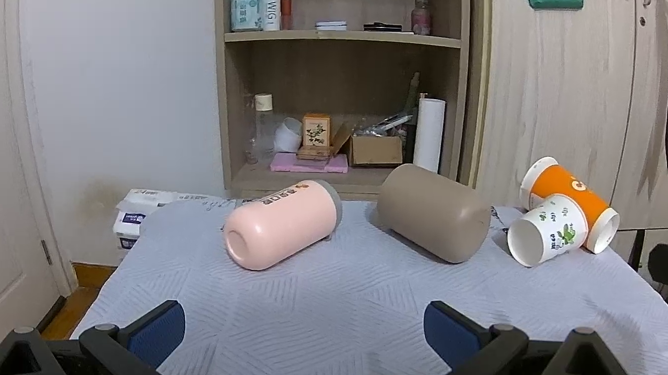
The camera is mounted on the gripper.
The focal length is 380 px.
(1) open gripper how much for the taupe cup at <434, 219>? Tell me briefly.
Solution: Around 7.3 cm across.
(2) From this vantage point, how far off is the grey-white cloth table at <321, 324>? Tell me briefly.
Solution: 27.8 cm or so.
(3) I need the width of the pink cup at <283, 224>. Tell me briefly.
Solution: Roughly 6.0 cm.
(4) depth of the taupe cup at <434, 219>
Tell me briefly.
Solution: Around 33.7 cm.
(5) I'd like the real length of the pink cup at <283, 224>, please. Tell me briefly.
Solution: Looks like 12.1 cm.
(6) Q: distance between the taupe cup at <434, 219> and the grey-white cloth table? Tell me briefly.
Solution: They're about 14.8 cm apart.
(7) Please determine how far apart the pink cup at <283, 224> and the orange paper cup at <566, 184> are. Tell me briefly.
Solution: About 36.0 cm, straight-line.
